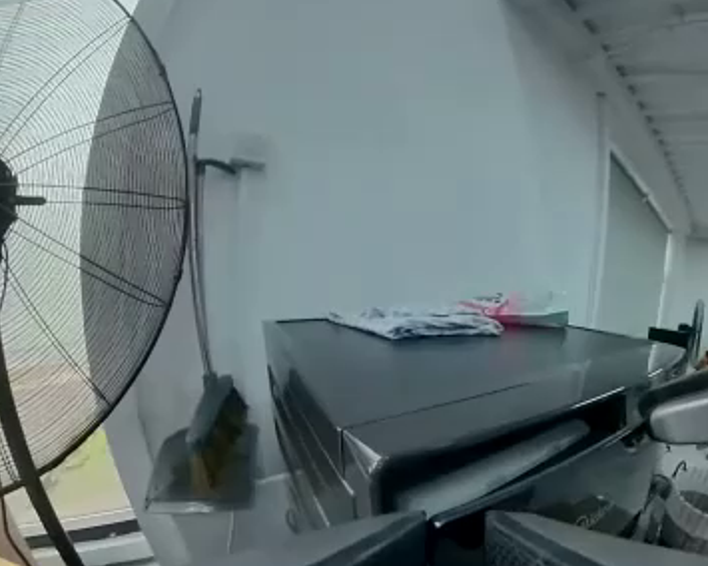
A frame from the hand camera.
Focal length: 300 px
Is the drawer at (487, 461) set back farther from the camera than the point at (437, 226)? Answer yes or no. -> no
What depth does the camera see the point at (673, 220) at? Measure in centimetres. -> Close to 298.2 centimetres.
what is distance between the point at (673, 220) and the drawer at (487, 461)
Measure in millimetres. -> I get 5471 millimetres.
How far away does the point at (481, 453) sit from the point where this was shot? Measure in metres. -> About 0.120 metres.
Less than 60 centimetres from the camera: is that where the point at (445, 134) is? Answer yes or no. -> no
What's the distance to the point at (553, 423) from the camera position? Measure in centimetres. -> Roughly 12.6 centimetres.
